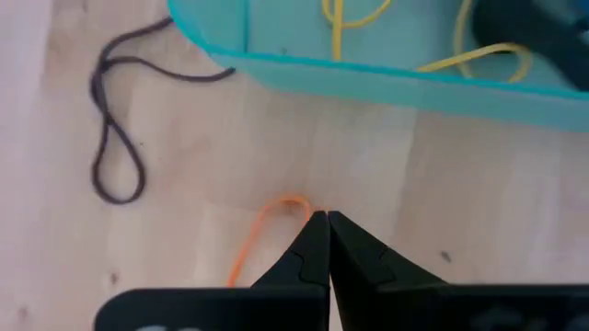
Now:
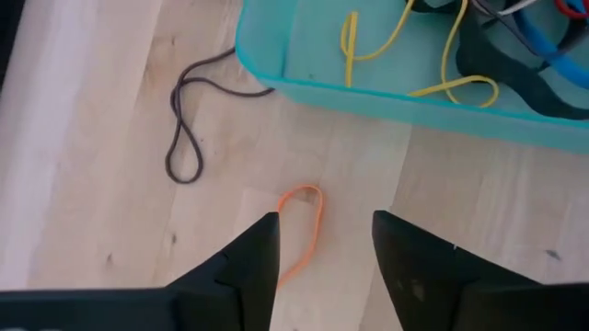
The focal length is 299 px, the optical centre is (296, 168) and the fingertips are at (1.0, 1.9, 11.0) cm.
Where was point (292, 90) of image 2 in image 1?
[260, 69]
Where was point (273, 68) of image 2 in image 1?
[232, 41]
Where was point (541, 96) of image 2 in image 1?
[583, 66]
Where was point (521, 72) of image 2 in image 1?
[558, 35]
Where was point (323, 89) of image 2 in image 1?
[302, 66]
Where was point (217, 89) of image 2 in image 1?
[157, 72]
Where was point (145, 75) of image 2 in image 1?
[49, 56]
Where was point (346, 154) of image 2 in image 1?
[335, 151]
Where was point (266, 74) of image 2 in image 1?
[223, 50]
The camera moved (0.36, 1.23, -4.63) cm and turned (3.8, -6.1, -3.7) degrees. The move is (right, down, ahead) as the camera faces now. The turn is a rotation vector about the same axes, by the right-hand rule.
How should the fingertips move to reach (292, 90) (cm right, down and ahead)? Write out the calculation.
In image 1: (260, 69)
Lens distortion: small
Without the rotation = (260, 69) rotated by (-3.8, 6.1, 3.7) degrees = (298, 90)
Parallax in x = 298 - 292 = 6 px, too small to triangulate
Estimated depth ≈ 15.5 cm
Right of the camera = (x - centre x) × depth / focal length = (292 - 296) × 15.5 / 299 = -0.2 cm
Down from the camera = (y - centre y) × depth / focal length = (90 - 168) × 15.5 / 299 = -4.0 cm
Offset = (right, down, depth) - fingertips = (-0.2, -4.0, 15.5) - (1.0, 1.9, 11.0) = (-1.2, -5.9, 4.5) cm
If I closed now, would that point be between the fingertips? no
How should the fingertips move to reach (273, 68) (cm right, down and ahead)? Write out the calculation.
In image 1: (232, 41)
Lens distortion: small
Without the rotation = (232, 41) rotated by (-3.8, 6.1, 3.7) degrees = (273, 63)
Parallax in y = 63 - 68 = -5 px, too small to triangulate
Estimated depth ≈ 18.4 cm
Right of the camera = (x - centre x) × depth / focal length = (273 - 296) × 18.4 / 299 = -1.4 cm
Down from the camera = (y - centre y) × depth / focal length = (68 - 168) × 18.4 / 299 = -6.2 cm
Offset = (right, down, depth) - fingertips = (-1.4, -6.2, 18.4) - (1.0, 1.9, 11.0) = (-2.4, -8.1, 7.4) cm
If I closed now, would that point be between the fingertips? no
